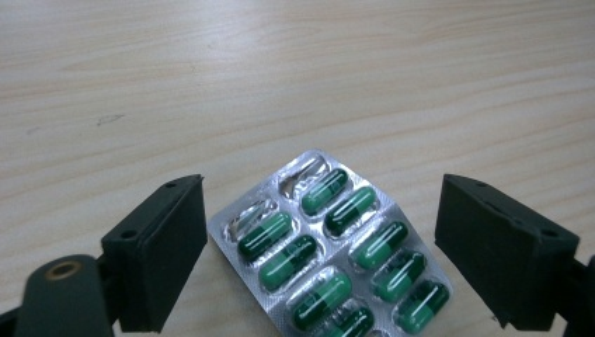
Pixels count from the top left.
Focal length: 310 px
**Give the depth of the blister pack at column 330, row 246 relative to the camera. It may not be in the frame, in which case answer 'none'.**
Somewhere near 4.0in.

